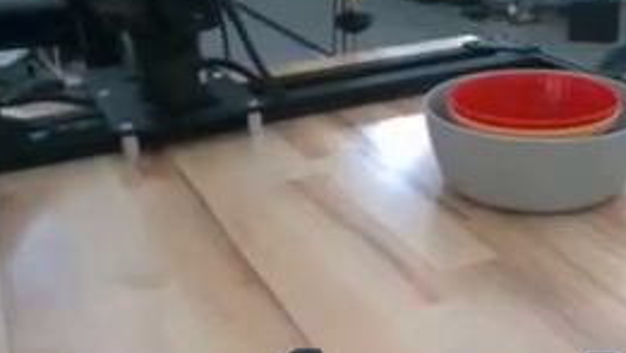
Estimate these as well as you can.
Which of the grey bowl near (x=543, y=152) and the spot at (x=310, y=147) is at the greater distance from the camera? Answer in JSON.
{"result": "spot at (x=310, y=147)"}
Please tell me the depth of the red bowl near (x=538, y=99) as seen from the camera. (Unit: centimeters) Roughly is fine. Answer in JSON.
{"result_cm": 59}
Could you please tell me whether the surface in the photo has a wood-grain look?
Yes, it does.
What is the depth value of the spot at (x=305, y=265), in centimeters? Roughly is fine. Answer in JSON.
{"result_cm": 47}
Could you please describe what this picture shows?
A stack of nested bowls, with a red one inside a grey one, sits on a shiny wooden surface in front of black equipment and cables.
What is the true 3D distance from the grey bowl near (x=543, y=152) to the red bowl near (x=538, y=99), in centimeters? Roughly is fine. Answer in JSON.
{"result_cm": 12}
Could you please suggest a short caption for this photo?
Nested bowls on a wooden tabletop
